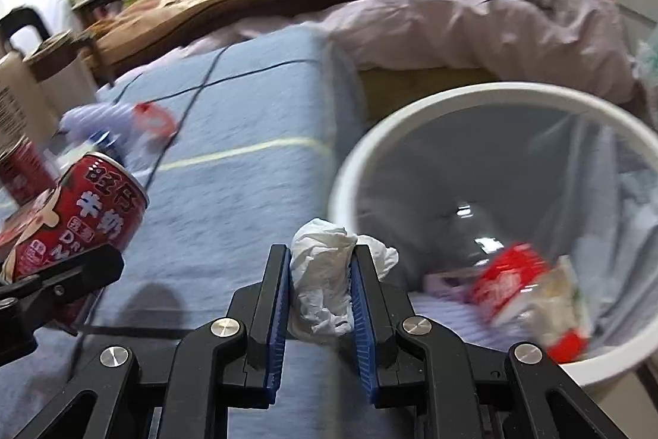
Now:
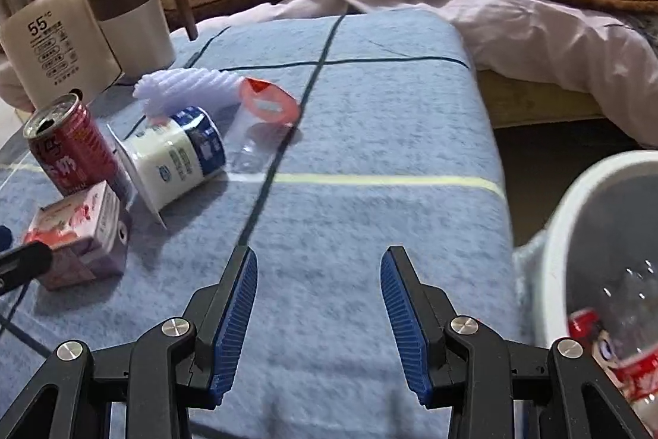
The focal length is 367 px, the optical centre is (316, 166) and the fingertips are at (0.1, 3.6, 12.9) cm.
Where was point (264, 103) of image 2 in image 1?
[151, 120]
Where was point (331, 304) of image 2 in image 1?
[184, 235]
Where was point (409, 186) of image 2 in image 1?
[243, 153]
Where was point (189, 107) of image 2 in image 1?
[99, 130]
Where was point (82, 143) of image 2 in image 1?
[30, 164]
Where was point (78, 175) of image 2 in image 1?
[28, 188]
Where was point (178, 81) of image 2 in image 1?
[90, 112]
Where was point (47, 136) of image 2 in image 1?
[5, 161]
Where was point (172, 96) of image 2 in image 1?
[87, 123]
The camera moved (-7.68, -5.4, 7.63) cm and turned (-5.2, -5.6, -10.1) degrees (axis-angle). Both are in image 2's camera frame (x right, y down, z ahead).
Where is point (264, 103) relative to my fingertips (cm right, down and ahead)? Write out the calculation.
In image 1: (151, 120)
Lens distortion: too large to triangulate
Estimated depth: about 25.9 cm
Right of the camera: about -3.7 cm
Down from the camera: about -4.6 cm
From the fingertips = (right, down, depth) - fingertips = (-3.7, -4.6, 25.9) - (0.1, 3.6, 12.9) = (-3.8, -8.2, 13.0) cm
Between the fingers? no
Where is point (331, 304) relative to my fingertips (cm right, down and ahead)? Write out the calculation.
In image 1: (184, 235)
Lens distortion: small
Corrected for the turn = (184, 235) rotated by (5.2, 5.6, 10.1) degrees = (218, 180)
Parallax in y = 180 - 304 = -124 px
Pixels from centre = 180 - 166 = 14 px
Depth = (focal length * move down - pixels from centre * move ahead) / parallax = (367 * (-5.4) - 14 * 7.63) / (-124) = (-1981.8 - 106.82) / (-124) = -2088.62 / (-124) = 16.8 cm
Right of the camera: about 0.8 cm
Down from the camera: about 6.7 cm
From the fingertips = (right, down, depth) - fingertips = (0.8, 6.7, 16.8) - (0.1, 3.6, 12.9) = (0.7, 3.1, 3.9) cm
Between the fingers? no
